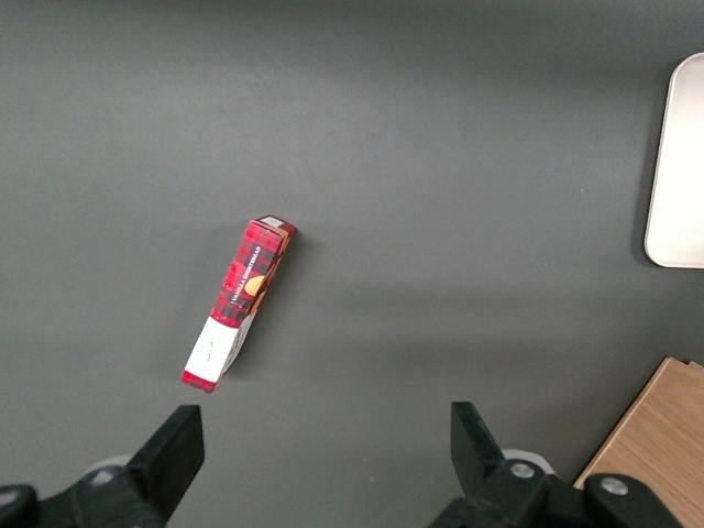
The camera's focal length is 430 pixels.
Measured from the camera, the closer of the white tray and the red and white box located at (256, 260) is the red and white box.
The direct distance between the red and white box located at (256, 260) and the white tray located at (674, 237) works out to 54.7 cm.
